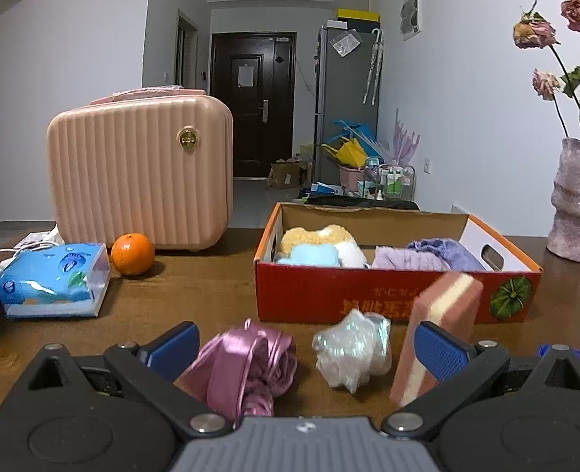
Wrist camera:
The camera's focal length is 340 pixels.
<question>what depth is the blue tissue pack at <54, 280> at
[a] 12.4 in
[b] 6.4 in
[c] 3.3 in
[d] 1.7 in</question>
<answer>a</answer>
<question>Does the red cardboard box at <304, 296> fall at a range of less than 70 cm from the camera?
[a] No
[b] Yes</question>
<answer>b</answer>
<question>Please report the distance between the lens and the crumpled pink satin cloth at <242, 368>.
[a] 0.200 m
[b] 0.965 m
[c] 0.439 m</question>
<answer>a</answer>
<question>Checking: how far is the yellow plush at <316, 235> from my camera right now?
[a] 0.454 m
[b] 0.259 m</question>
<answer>a</answer>
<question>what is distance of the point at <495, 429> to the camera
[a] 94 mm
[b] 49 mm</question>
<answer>b</answer>
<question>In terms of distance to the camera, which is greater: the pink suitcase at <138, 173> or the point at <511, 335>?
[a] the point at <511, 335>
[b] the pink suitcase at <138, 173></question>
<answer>b</answer>
